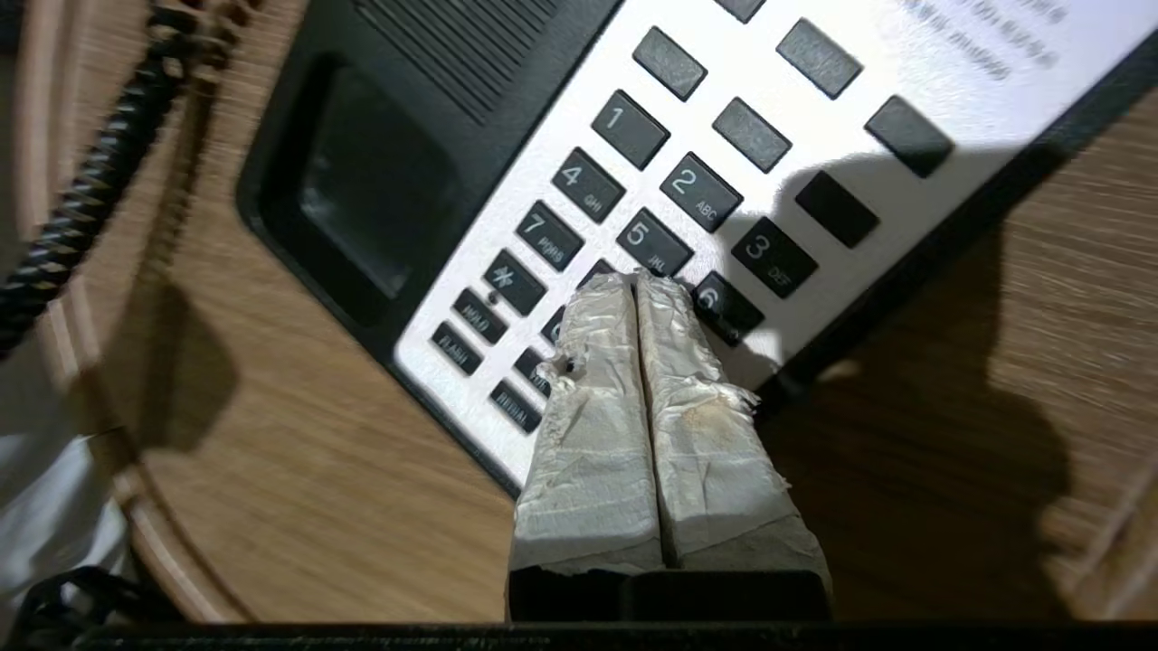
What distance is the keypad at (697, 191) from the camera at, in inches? The depth is 4.6 inches.
